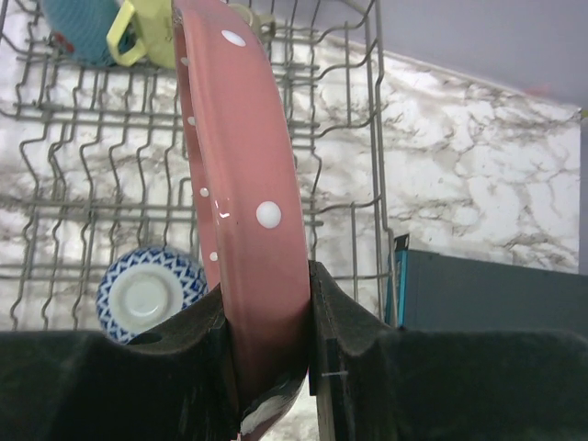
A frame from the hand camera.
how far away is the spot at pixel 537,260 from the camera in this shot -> 497 millimeters
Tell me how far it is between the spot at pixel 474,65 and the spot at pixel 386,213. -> 284 millimeters
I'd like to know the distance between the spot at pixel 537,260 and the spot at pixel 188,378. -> 564 millimeters
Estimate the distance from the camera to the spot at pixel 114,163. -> 426 millimeters
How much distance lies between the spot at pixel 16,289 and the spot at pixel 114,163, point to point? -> 173 millimeters
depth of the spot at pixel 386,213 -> 428 millimeters
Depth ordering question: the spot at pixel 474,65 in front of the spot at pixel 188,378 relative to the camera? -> No
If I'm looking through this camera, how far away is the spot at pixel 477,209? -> 497 millimeters
